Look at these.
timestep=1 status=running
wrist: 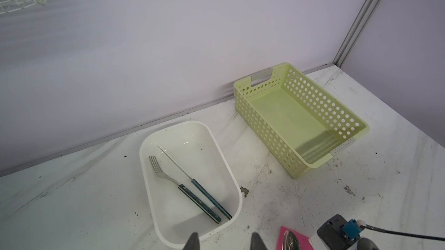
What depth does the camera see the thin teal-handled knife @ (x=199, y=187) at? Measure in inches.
14.8 inches
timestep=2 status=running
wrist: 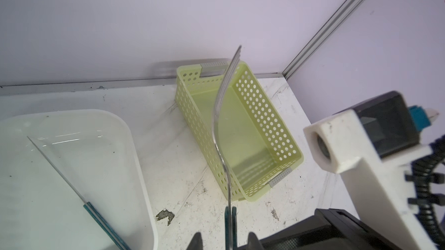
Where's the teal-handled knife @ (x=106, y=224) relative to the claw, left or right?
Left
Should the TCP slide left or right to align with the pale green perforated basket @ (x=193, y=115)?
Left
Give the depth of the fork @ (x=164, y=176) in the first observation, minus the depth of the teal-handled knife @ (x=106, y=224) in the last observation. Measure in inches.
5.7 inches
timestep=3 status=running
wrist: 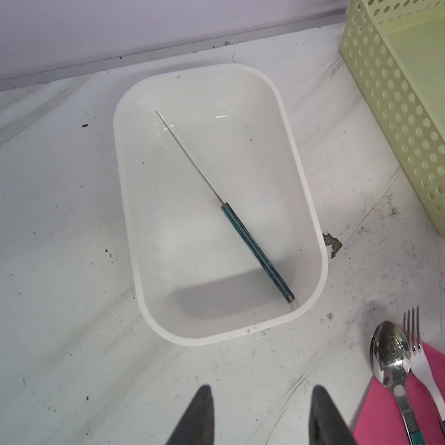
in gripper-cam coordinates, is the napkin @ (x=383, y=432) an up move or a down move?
Down
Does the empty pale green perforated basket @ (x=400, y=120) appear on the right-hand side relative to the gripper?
Yes
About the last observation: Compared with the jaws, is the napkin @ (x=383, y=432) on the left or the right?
Right
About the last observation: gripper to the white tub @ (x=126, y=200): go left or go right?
Left
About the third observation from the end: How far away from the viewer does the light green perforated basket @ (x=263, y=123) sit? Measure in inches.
16.4 inches
